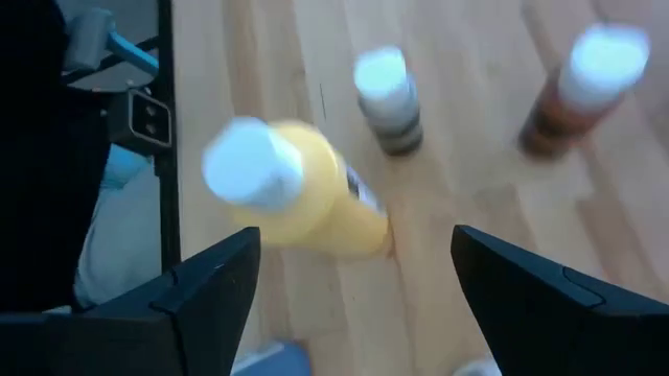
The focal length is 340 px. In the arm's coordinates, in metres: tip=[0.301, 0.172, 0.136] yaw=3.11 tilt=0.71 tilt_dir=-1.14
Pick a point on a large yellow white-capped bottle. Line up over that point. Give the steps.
Large yellow white-capped bottle: at (303, 198)
Going straight down, the gripper lands at: (421, 261)
Offset right in the picture ≈ -0.023 m
Offset up in the picture ≈ 0.016 m
Picture right, in the arm's axes = (cos(yaw), sin(yaw)) = (cos(3.11), sin(3.11)) = (-1.000, 0.032)
Picture up, in the arm's axes = (-sin(yaw), cos(yaw)) = (-0.032, -1.000)
Move = offset right × picture right + offset up × picture up = -0.023 × (-1.000, 0.032) + 0.016 × (-0.032, -1.000) = (0.022, -0.017) m
Goal = tip + move = (0.301, 0.172) + (0.022, -0.017) = (0.323, 0.155) m
Distance to move = √(0.022² + (-0.017)²) = 0.028 m
Lined up before the move (within 0.02 m)? 0.028 ≥ 0.02, so no
